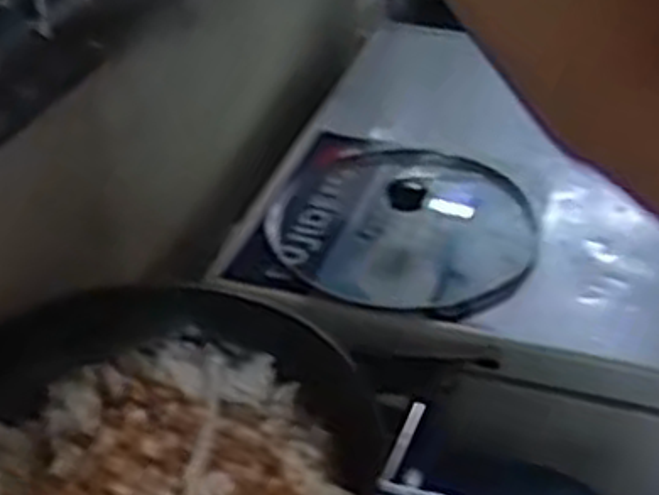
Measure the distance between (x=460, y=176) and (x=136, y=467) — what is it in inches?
22.96

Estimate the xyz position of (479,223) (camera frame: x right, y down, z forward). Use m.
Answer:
(0.156, -0.025, 1.165)

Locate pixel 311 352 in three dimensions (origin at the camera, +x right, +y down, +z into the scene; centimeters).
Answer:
(-1.3, 7.9, 84.9)

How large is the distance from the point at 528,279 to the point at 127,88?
0.428m

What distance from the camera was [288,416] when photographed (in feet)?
2.697

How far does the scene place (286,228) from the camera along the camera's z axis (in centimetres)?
119.5

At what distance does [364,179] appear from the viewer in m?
1.254

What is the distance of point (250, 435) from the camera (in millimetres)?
808

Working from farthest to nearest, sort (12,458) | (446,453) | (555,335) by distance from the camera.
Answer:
(555,335) → (446,453) → (12,458)

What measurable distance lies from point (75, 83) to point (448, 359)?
16.43 inches

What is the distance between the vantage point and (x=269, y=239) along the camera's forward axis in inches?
45.77

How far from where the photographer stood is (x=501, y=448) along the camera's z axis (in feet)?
3.718

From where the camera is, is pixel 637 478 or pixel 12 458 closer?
pixel 12 458

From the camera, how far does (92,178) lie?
3.426 feet

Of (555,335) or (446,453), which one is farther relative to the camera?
(555,335)

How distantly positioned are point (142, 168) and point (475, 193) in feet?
1.178

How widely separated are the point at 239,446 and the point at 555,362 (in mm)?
350

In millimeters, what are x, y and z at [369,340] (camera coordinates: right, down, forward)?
(38, 88, 1064)

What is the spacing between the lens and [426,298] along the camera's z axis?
107.8cm

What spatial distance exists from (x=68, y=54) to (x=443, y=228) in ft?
1.377

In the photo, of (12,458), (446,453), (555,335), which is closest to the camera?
(12,458)

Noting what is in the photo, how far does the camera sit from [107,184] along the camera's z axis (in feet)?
3.495

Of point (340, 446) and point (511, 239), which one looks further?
point (511, 239)
